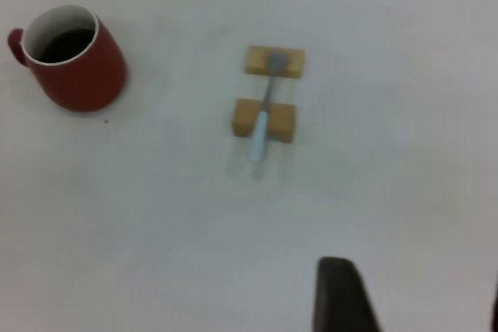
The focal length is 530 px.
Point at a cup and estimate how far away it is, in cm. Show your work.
Location: (82, 81)
Edges: (38, 16), (111, 101)
Span in pixels = √((111 - 38)² + (101 - 16)²) = 112 px
Real span ≈ 11.3 cm
Depth = focal length · real span / span in pixels = 530 · 11.3 / 112 = 53.5 cm
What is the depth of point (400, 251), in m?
0.472
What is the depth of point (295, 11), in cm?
62.1
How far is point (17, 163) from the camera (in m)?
0.562
